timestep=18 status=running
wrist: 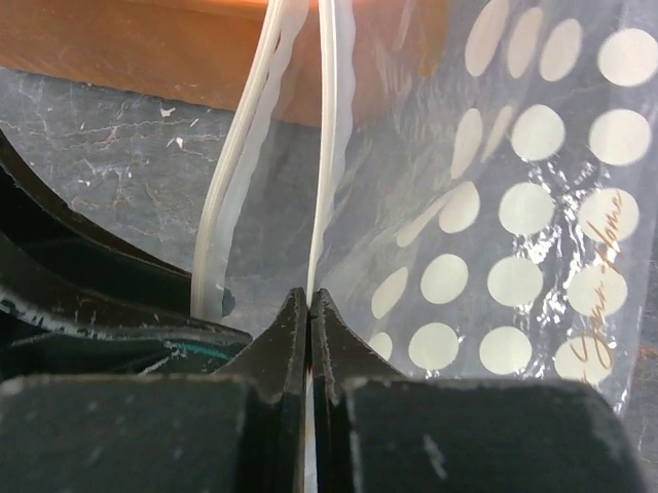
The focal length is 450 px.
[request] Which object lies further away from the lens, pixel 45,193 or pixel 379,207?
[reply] pixel 379,207
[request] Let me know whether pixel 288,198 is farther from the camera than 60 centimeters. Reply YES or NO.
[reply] NO
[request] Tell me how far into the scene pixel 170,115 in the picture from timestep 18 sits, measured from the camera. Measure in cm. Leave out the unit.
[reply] 31
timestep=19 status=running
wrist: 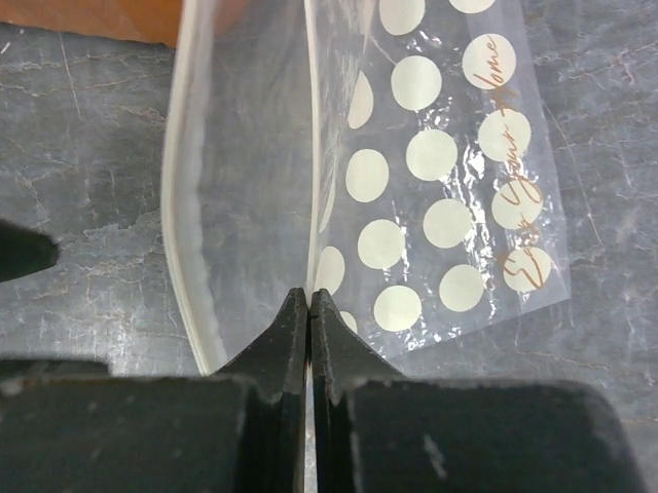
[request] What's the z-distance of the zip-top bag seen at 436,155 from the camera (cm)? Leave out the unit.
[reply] 27
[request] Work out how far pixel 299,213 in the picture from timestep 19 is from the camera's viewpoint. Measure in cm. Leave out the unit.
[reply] 27
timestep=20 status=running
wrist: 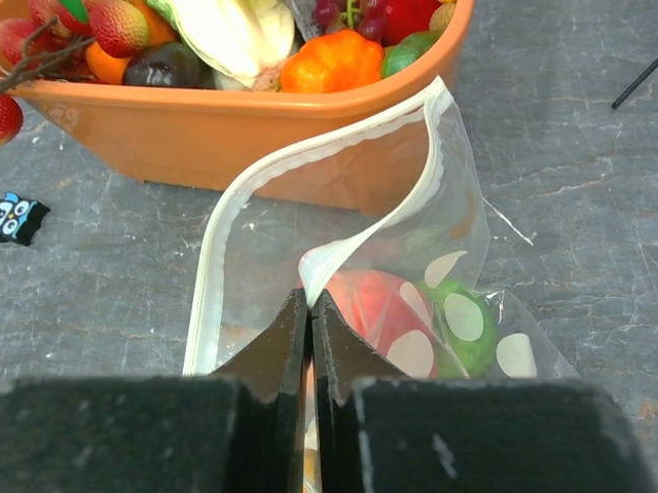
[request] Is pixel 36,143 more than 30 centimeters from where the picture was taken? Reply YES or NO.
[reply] YES
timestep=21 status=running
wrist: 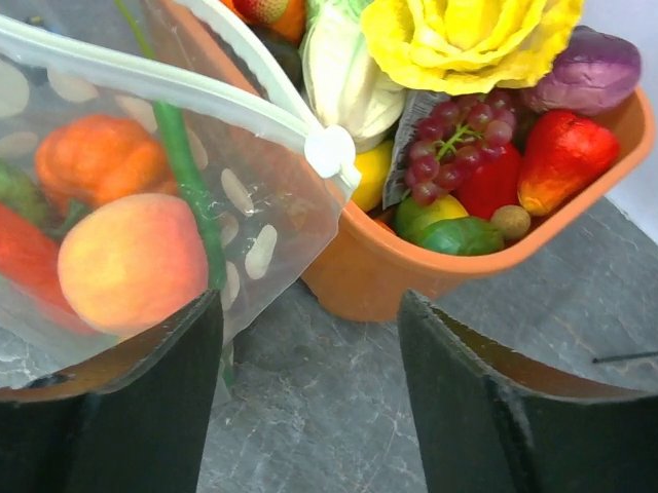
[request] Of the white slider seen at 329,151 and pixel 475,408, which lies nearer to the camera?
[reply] pixel 475,408
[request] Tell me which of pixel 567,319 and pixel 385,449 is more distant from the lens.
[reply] pixel 567,319
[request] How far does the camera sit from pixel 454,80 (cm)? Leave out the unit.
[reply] 26
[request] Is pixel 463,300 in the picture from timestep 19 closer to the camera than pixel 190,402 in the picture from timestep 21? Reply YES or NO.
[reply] NO
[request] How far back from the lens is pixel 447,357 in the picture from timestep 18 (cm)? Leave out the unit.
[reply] 28
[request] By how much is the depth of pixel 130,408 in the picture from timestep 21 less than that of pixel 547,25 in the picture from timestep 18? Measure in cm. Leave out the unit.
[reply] 23
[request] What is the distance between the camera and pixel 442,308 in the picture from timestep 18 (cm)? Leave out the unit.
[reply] 28
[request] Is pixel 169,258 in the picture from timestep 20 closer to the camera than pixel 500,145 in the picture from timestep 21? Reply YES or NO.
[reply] NO
